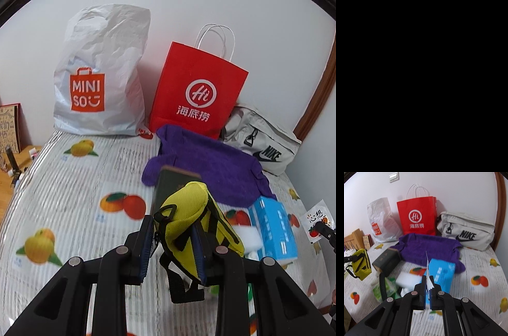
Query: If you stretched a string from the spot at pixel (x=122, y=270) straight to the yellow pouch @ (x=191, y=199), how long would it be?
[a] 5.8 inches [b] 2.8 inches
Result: [b]
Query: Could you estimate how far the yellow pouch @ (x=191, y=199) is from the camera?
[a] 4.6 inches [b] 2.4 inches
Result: [a]
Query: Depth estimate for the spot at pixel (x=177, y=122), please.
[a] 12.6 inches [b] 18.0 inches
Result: [b]
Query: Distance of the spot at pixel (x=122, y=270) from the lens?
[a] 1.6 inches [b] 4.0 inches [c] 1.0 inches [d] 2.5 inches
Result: [d]
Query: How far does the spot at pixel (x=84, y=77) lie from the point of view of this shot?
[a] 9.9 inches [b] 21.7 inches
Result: [a]
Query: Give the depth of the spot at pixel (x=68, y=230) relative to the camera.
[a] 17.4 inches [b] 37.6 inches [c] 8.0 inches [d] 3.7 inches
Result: [c]
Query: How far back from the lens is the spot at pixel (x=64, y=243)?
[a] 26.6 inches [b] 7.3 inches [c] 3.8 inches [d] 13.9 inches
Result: [b]
